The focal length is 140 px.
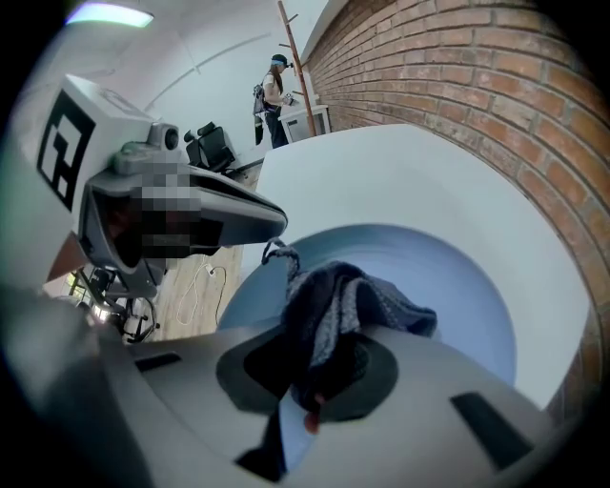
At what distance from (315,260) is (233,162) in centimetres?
313.4

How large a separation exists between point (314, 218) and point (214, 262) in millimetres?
1471

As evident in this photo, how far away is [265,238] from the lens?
0.370 ft

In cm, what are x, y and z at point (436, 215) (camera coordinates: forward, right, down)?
(17.1, 18.5, -3.9)

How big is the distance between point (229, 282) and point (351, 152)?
1278 millimetres

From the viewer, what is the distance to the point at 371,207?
0.688ft

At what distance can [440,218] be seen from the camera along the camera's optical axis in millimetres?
166

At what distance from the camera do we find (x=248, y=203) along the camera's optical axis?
0.324ft

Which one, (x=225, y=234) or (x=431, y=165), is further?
(x=431, y=165)

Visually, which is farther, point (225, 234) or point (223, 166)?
point (223, 166)

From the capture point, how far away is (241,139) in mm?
2115

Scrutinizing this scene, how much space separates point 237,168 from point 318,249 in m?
3.155

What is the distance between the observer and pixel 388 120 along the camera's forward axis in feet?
1.815

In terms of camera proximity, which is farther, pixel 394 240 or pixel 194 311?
pixel 194 311

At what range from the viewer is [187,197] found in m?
0.066

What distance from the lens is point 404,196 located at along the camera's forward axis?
0.207 meters

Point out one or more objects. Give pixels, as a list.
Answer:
- dark blue-grey cloth (335, 299)
- coat rack (294, 50)
- person (271, 85)

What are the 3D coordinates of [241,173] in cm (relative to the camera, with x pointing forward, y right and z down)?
(247.4, -133.3, -132.1)
